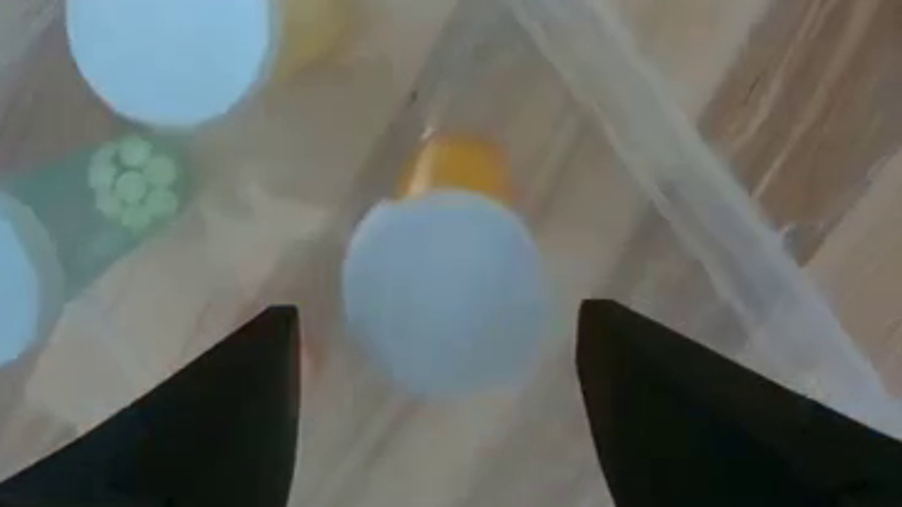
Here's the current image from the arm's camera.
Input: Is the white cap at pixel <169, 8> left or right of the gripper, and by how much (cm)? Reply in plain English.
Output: Centering the tool tip on the white cap at pixel <169, 8> calls for a sideways translation of 3 cm left.
